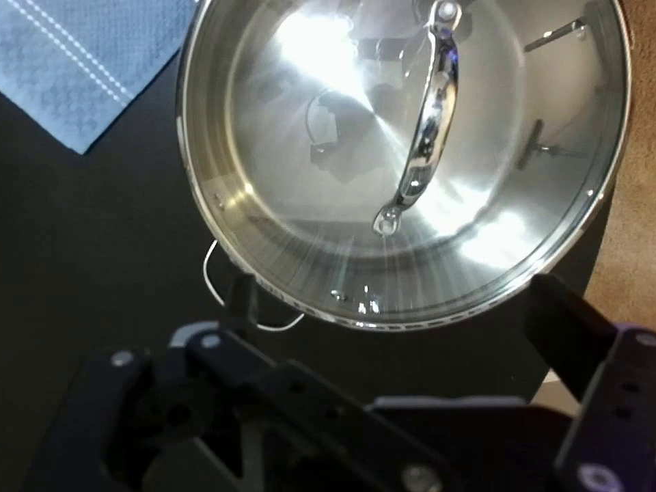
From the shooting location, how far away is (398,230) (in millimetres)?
414

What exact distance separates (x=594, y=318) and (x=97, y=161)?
0.363 metres

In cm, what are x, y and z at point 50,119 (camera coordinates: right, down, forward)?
(-20.9, -9.6, 36.7)

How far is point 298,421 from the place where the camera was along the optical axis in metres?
0.083

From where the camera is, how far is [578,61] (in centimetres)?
32.0

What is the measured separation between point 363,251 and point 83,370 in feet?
1.063

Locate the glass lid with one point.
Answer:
(405, 154)

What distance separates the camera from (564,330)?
141mm

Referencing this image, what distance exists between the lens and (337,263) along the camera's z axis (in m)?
0.402

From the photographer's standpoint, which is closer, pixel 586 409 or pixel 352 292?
pixel 586 409

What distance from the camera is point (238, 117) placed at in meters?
0.384

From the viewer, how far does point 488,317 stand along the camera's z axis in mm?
443

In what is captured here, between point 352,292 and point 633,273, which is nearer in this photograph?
point 352,292

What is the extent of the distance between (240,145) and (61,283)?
7.54 inches

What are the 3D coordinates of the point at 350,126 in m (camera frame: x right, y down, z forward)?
(0.017, -0.093, 0.393)

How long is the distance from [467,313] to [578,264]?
0.566 feet

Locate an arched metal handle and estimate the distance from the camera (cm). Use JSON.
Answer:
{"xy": [439, 108], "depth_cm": 22.8}

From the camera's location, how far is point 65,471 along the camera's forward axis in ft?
0.251

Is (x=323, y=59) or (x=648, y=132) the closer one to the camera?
(x=323, y=59)
